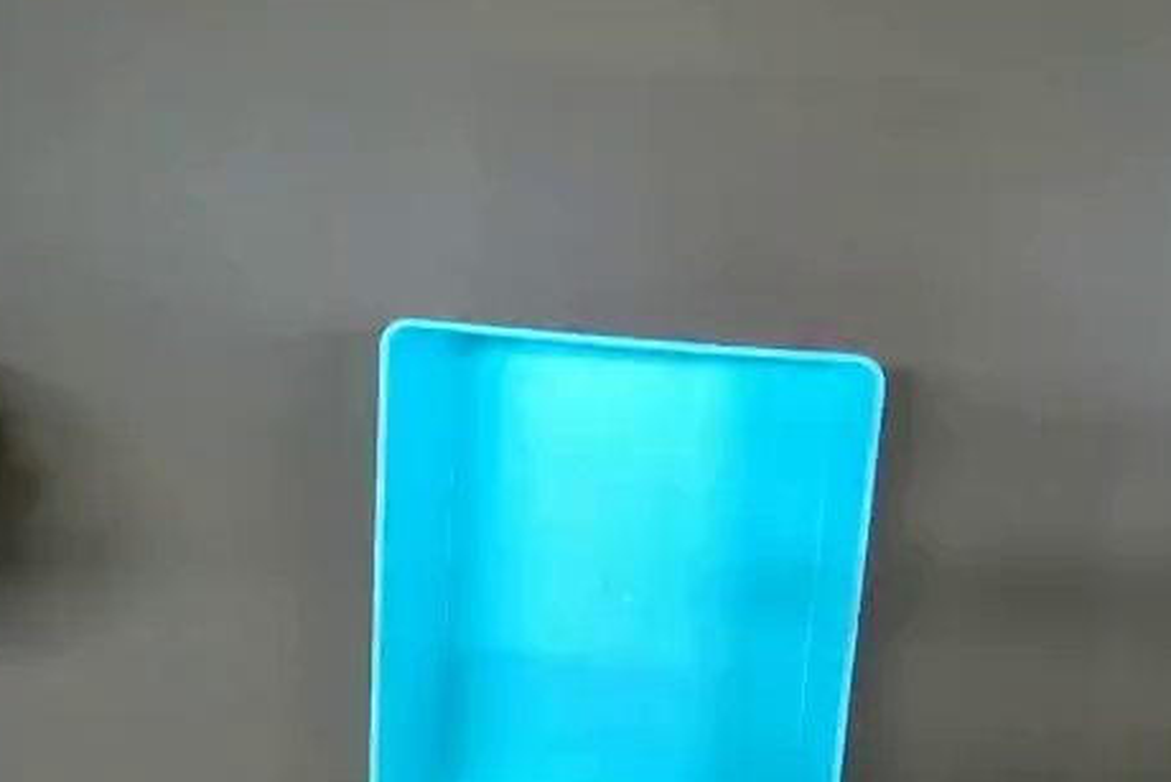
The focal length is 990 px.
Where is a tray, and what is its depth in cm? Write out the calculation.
Pixel: (411, 635)
Endpoints: (373, 623), (853, 662)
Span in the image = √((853 − 373)² + (662 − 623)²) = 482 px
Physical span ≈ 24.4 cm
Distance from the camera = focal length × physical span / span in the image = 990 × 24.4 / 482 = 50.1 cm
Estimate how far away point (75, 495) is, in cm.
58.5
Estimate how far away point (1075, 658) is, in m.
0.608
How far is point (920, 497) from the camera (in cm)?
59.0
